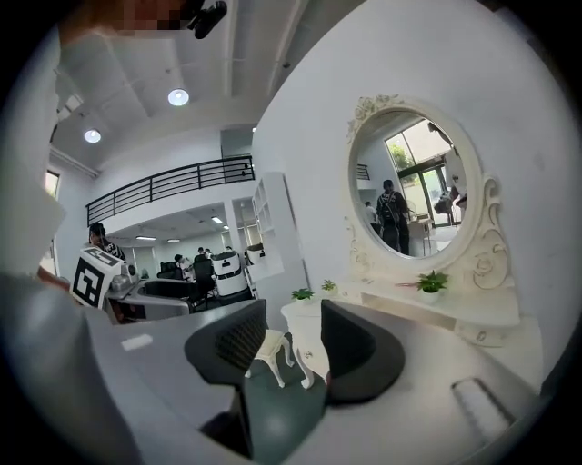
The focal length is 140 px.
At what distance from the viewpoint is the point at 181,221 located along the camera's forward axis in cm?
361.1

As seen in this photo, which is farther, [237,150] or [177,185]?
[237,150]

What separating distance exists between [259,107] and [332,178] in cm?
475.7

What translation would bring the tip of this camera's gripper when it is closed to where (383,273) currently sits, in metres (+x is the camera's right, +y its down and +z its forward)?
(0.418, 0.133, 0.415)

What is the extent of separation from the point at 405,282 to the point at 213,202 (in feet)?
12.510

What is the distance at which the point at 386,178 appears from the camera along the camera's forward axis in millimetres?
471

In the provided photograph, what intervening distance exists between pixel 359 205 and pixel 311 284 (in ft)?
3.888

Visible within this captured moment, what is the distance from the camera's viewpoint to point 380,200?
0.522m

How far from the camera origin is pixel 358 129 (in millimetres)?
463

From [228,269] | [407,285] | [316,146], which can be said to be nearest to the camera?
[407,285]

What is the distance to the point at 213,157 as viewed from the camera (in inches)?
134.48

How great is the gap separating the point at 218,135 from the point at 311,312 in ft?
16.591

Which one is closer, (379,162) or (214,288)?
(379,162)

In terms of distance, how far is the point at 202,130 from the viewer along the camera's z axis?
128.62 inches

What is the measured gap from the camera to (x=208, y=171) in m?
3.317

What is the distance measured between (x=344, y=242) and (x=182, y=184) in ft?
13.993

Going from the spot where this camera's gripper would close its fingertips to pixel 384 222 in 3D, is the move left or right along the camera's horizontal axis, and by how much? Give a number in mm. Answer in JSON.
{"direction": "right", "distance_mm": 417}

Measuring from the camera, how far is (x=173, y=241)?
480.5 cm

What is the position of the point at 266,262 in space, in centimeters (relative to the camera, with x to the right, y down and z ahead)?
(-41.4, 56.1, 239.8)

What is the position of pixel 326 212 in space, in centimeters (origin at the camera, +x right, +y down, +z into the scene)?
(24.5, -12.8, 91.0)

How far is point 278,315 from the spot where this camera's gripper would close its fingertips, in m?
1.653

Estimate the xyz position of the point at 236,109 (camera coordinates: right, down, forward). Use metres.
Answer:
(-1.678, -3.873, 3.305)

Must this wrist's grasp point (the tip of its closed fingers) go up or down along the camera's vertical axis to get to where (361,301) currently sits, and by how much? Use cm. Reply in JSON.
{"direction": "down", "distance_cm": 26.1}

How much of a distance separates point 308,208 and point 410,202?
0.783 meters

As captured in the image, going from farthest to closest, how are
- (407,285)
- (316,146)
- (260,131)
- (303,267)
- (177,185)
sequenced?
(177,185), (260,131), (303,267), (316,146), (407,285)

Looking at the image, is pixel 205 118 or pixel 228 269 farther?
pixel 205 118

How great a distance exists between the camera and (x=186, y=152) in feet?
10.464
